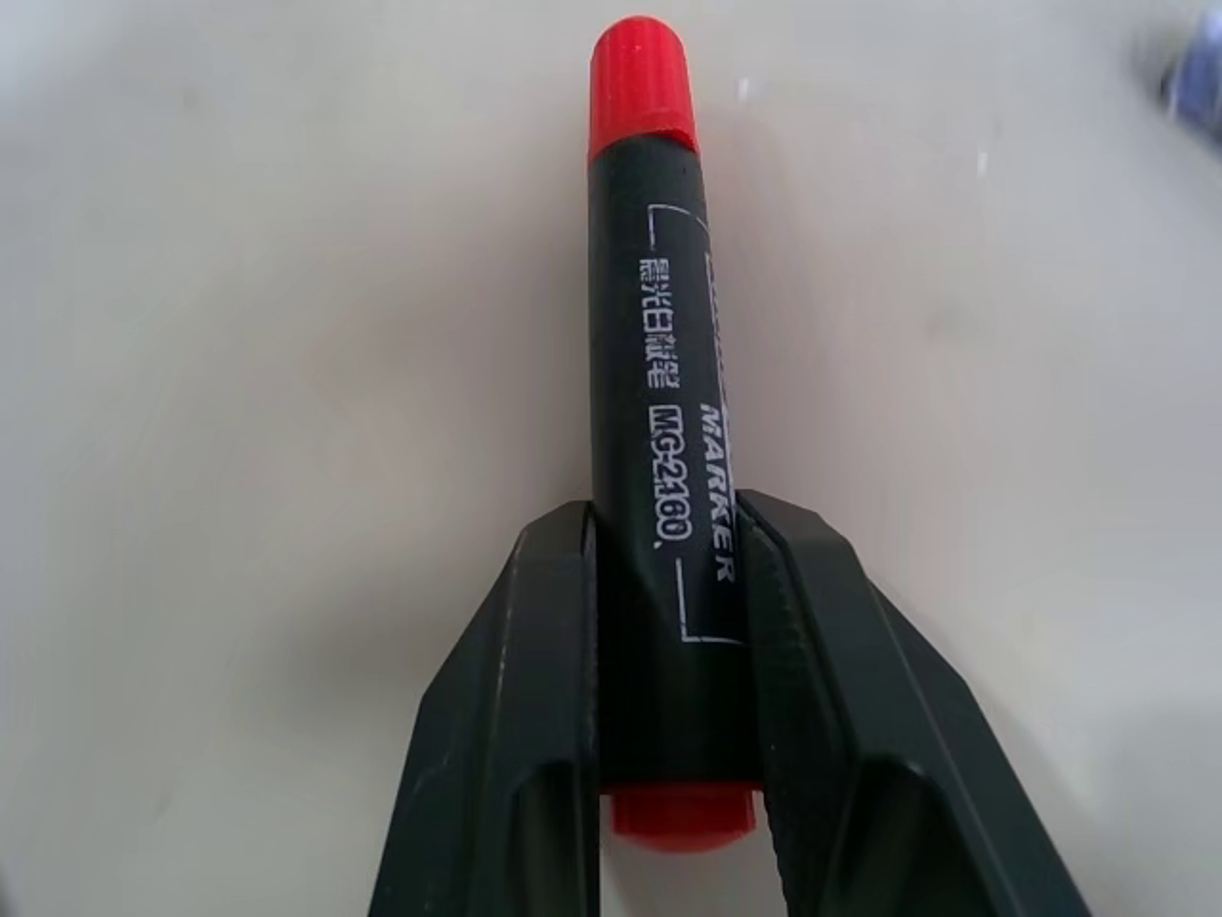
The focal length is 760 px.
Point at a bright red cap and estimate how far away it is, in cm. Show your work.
Position in the image: (638, 65)
Edge pixels: (591, 90), (688, 83)
Apparent size = √((688 − 591)² + (90 − 83)²) = 97 px
Physical size ≈ 1.5 cm
Depth = focal length × physical size / apparent size = 760 × 1.5 / 97 = 11.8 cm
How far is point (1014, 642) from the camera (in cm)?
10.4
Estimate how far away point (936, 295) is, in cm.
12.6
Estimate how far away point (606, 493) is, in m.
0.089
